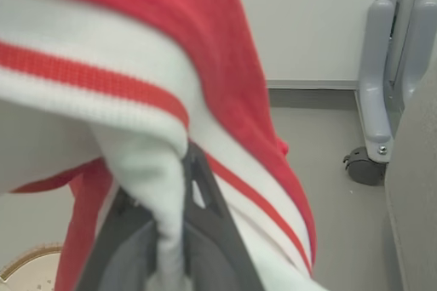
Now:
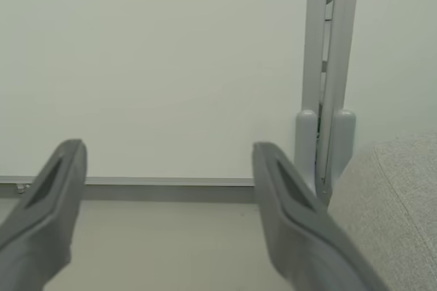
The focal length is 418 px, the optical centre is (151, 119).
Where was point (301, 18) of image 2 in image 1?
out of view
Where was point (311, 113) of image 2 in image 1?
[387, 4]
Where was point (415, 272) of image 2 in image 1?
out of view
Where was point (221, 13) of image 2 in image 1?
out of view
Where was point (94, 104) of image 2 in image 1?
out of view
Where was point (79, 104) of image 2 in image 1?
out of view
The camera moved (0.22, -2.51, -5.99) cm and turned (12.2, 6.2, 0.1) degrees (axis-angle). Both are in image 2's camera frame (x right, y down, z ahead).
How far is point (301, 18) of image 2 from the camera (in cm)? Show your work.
Match in image 1: out of view, so can't triangulate
Depth: about 72.9 cm
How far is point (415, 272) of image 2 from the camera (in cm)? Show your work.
Match in image 1: out of view, so can't triangulate
Depth: about 33.2 cm
